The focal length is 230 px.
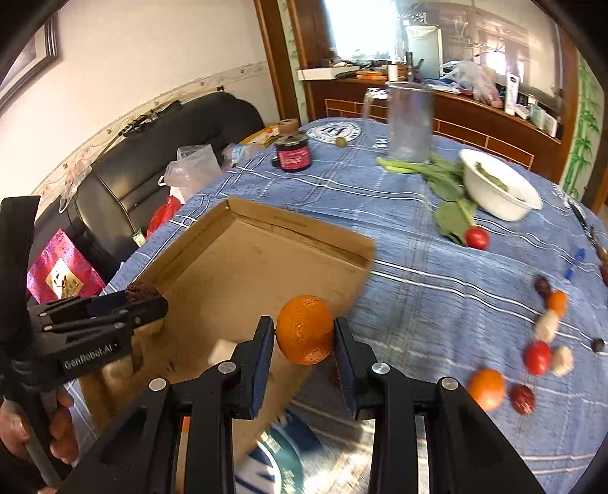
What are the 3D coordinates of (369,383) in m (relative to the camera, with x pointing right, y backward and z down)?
(0.023, -0.067, 0.040)

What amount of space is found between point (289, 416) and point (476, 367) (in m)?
0.161

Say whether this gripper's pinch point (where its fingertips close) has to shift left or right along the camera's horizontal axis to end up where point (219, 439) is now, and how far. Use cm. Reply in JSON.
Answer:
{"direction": "left", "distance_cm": 2.1}

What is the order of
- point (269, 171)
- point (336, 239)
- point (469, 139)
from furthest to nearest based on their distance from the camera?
point (469, 139) → point (269, 171) → point (336, 239)

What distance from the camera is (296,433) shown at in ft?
0.462

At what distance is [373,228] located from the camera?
0.256m

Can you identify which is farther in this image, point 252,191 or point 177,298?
point 252,191

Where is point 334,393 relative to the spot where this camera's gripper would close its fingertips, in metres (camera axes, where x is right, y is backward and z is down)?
(0.026, -0.029, 0.064)

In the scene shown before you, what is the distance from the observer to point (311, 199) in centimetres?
31.9

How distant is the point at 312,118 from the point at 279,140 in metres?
0.975

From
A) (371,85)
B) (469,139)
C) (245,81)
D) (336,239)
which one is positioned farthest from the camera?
(245,81)

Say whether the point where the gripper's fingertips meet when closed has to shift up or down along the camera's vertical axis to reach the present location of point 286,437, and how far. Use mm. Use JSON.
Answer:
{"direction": "down", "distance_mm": 96}

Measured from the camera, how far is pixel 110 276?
78.2cm

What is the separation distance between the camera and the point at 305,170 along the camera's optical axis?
38.5 centimetres

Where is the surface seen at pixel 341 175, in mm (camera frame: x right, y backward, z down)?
(66, -350, -138)

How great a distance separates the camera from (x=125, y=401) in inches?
6.21

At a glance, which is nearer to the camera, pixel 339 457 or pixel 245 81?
pixel 339 457

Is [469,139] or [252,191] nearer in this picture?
[252,191]

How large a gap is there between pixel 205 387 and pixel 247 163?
0.431m

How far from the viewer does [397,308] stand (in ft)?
0.643

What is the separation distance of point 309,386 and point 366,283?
11.0 centimetres

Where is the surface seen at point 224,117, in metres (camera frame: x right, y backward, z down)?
(-0.395, -0.995, -0.747)

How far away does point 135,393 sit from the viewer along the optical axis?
0.164 meters

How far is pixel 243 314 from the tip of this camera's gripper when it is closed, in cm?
10.2

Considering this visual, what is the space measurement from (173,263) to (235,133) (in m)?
1.074

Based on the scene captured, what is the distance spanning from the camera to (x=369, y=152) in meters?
0.394

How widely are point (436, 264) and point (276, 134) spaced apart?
3.632 ft
